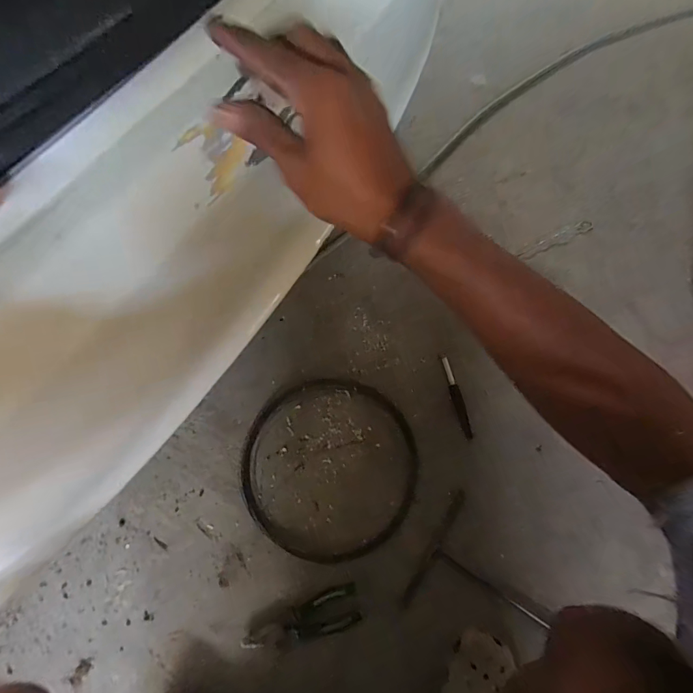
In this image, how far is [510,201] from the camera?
1.05 m

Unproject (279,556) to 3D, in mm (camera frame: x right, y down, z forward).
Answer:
(-103, 324, 653)

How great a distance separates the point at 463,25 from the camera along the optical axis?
5.455 ft

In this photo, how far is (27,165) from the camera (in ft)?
0.83

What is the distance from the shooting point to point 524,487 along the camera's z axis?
2.173ft

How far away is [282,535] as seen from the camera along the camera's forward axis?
66.7 cm

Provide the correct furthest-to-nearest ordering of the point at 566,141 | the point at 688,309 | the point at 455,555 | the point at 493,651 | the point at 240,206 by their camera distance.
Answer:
1. the point at 566,141
2. the point at 688,309
3. the point at 455,555
4. the point at 493,651
5. the point at 240,206

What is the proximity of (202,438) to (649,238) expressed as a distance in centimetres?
97.7

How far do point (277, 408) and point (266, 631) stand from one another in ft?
1.10

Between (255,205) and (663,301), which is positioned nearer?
(255,205)

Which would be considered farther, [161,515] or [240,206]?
[161,515]

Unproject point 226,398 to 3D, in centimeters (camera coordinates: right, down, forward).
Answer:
(-21.6, 9.4, 76.1)

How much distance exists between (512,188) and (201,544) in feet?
3.34

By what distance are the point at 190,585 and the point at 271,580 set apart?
12.3cm

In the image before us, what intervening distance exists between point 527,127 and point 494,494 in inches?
40.28

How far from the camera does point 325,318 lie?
0.83 metres

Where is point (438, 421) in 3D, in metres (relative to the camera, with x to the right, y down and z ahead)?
(0.159, 0.129, 0.732)

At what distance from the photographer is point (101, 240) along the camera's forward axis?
10.90 inches

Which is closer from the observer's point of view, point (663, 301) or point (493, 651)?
point (493, 651)

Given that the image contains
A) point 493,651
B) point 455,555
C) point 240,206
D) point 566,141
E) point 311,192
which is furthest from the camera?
point 566,141

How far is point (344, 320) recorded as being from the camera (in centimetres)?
83.0

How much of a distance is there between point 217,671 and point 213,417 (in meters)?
0.37

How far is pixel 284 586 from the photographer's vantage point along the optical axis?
632mm
